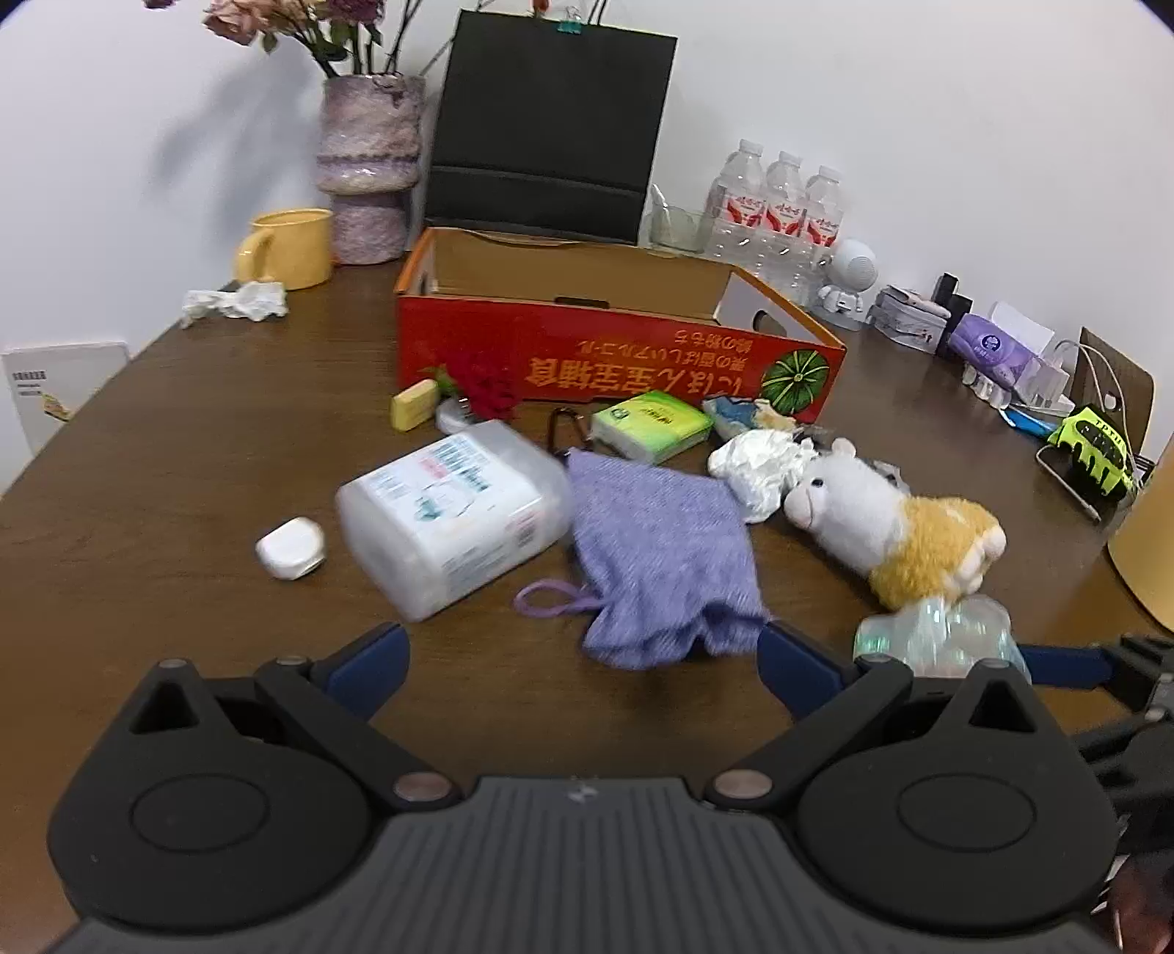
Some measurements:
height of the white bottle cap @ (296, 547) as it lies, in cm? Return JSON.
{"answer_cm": 1.5}
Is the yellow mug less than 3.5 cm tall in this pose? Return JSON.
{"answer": false}
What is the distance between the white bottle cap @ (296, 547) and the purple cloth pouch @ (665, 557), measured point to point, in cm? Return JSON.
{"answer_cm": 16.2}
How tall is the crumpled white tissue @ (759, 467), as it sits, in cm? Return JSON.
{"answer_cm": 3.9}
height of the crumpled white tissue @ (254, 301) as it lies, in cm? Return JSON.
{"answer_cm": 2.7}
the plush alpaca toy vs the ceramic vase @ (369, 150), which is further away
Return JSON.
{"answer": "ceramic vase"}
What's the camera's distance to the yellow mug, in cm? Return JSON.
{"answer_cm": 47.3}
